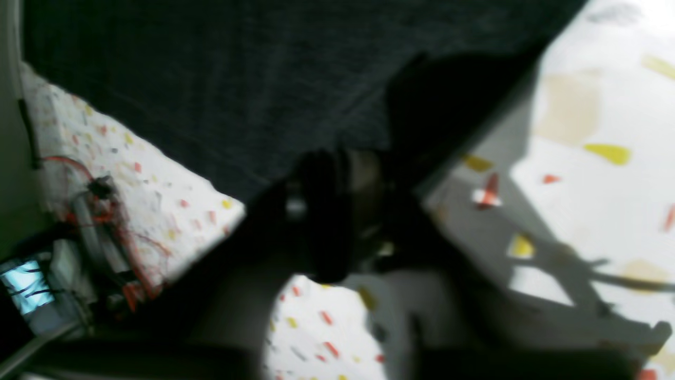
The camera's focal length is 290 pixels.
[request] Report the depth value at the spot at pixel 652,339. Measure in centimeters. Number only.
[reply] 7.9
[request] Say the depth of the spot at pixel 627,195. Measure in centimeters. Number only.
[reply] 7.1
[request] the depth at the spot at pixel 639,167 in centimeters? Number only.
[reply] 6.8
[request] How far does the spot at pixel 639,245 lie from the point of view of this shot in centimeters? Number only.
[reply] 7.3
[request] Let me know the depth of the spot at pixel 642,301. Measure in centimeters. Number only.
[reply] 7.7
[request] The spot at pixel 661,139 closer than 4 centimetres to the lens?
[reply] no
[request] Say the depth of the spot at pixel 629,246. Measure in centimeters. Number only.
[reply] 7.4
